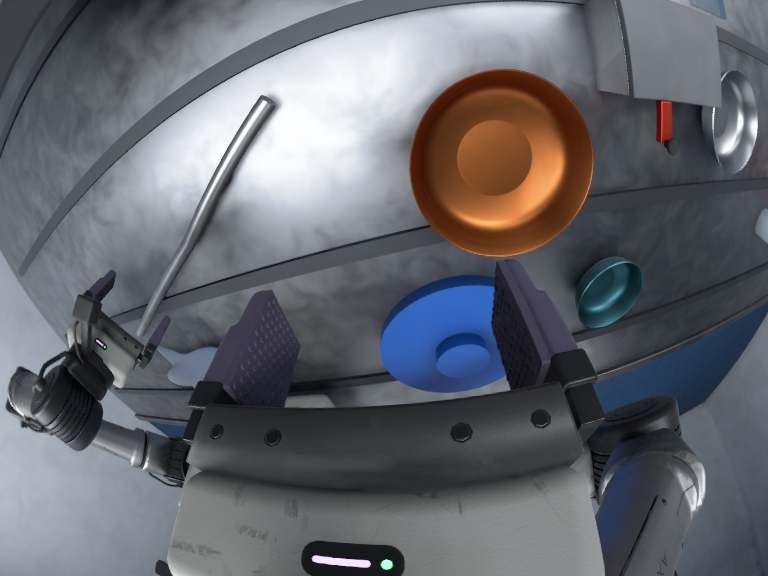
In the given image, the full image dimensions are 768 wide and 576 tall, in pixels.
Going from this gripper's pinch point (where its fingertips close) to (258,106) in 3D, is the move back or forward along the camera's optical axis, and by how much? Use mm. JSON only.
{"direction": "forward", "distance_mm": 120}

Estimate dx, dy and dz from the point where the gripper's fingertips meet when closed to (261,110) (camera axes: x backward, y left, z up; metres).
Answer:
(-0.123, 0.128, 0.193)

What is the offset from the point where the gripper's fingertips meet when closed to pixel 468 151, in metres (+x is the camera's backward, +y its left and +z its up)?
(-0.162, -0.091, 0.157)

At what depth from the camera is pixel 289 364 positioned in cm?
13.2

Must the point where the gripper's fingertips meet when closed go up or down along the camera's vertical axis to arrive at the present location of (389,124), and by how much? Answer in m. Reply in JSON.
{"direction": "up", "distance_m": 0.182}

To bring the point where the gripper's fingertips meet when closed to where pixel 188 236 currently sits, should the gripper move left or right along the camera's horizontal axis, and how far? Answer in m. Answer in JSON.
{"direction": "left", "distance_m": 0.269}

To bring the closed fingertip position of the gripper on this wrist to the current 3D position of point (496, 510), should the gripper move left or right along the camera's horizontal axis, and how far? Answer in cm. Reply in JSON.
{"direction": "right", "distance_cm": 1.9}

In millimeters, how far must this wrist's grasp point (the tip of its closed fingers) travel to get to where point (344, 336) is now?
365

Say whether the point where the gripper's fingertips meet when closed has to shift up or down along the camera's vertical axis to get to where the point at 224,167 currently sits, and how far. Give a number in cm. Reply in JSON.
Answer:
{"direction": "up", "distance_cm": 14.7}

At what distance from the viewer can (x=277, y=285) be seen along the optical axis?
421 mm

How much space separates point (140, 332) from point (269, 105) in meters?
0.536

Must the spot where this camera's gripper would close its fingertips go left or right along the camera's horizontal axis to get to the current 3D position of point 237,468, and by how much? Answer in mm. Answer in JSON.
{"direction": "left", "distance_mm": 35}

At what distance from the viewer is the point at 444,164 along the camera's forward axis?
0.299 metres

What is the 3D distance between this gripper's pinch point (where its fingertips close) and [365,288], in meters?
0.291

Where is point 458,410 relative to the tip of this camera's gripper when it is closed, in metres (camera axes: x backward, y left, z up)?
(0.070, -0.015, -0.018)

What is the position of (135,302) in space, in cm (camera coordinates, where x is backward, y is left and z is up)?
(-45.6, 49.9, -2.9)

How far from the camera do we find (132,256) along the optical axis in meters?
0.389

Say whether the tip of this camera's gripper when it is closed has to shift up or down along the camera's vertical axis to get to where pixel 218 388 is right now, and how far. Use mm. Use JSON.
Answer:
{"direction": "down", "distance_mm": 23}
